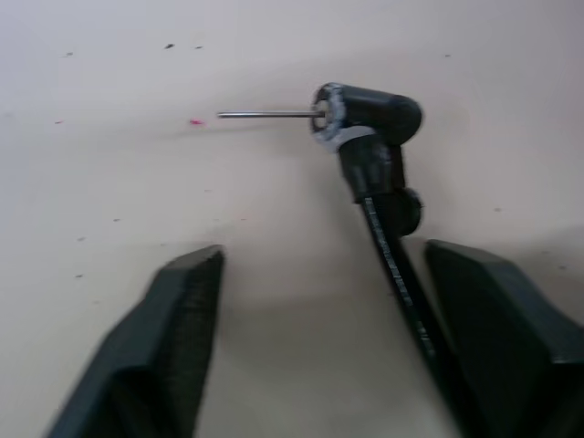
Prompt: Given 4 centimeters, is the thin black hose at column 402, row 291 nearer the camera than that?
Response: nope

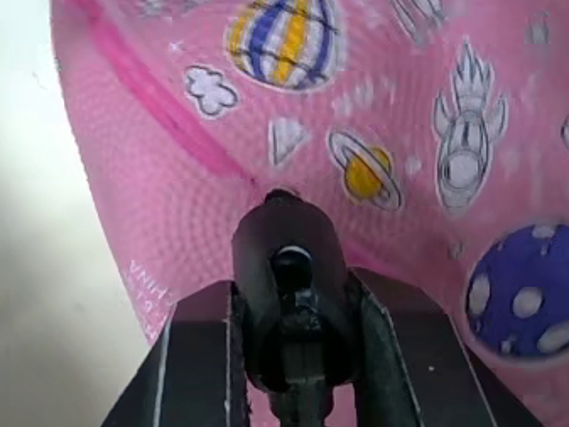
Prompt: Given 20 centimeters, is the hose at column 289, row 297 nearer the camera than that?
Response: yep

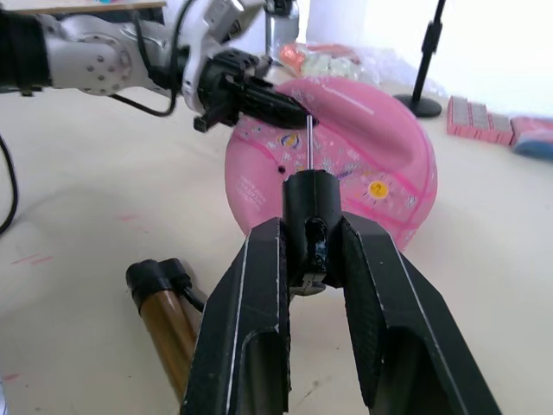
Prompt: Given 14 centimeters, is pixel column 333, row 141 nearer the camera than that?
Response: nope

